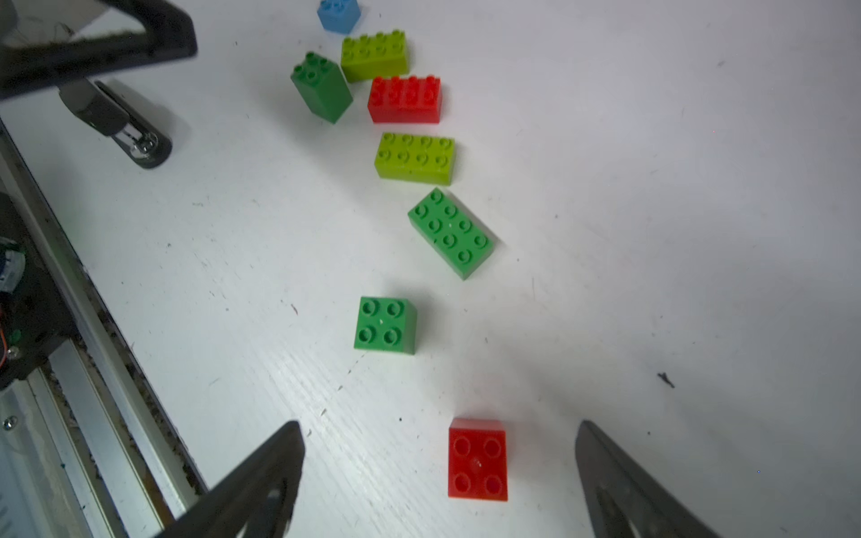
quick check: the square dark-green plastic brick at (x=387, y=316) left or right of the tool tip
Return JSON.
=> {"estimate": "left"}
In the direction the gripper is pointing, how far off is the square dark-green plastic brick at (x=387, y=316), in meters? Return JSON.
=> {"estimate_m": 0.095}
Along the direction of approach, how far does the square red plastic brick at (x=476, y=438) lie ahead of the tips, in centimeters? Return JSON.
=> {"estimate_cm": 4.8}
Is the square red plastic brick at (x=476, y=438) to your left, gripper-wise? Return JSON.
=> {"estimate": false}
